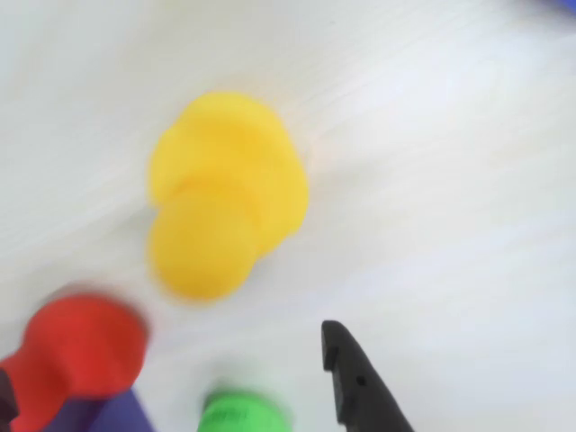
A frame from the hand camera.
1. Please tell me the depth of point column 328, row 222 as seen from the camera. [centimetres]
16.9 centimetres.
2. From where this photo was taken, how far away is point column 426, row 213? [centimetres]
16.3 centimetres.
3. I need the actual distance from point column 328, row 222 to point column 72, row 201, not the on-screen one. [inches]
5.8 inches.
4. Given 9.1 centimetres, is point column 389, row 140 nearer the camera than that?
No.
